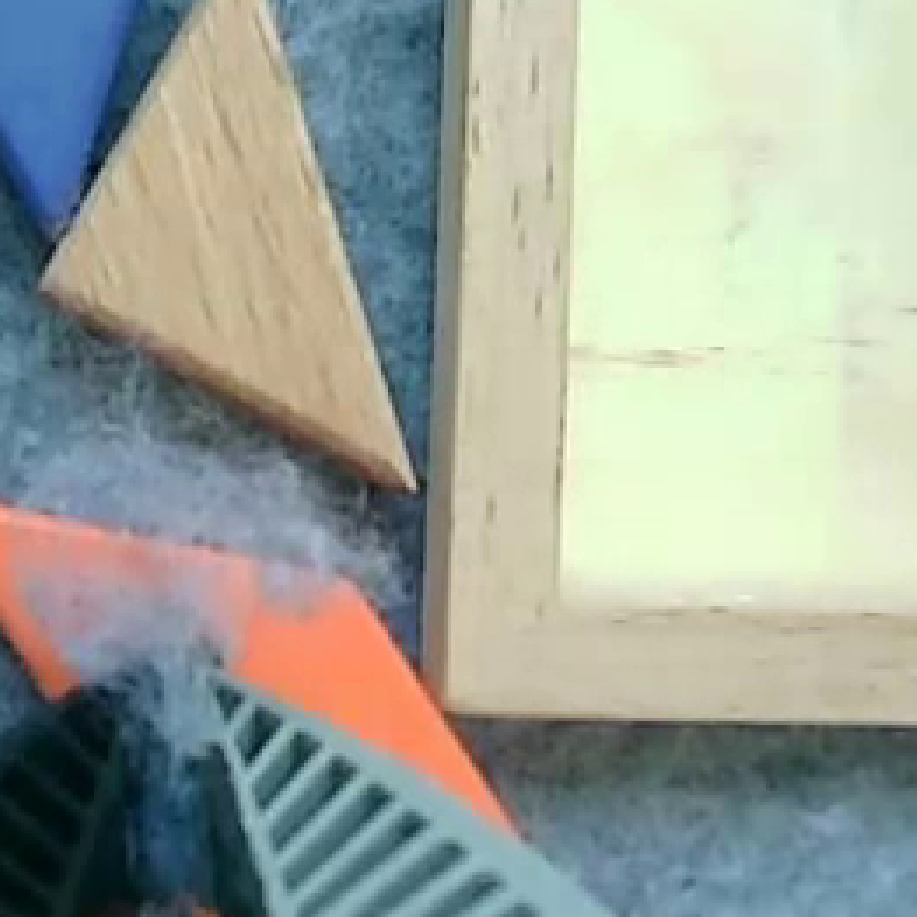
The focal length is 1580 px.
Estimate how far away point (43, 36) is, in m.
0.124
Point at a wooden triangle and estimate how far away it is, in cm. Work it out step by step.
Position in the image: (225, 250)
Endpoints: (50, 295), (331, 209)
Size in pixels = √((331 − 50)² + (295 − 209)²) = 294 px
Actual size ≈ 2.3 cm
Distance = focal length × actual size / size in pixels = 1580 × 2.3 / 294 = 12.4 cm
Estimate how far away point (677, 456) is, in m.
0.136
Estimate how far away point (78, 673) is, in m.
0.123
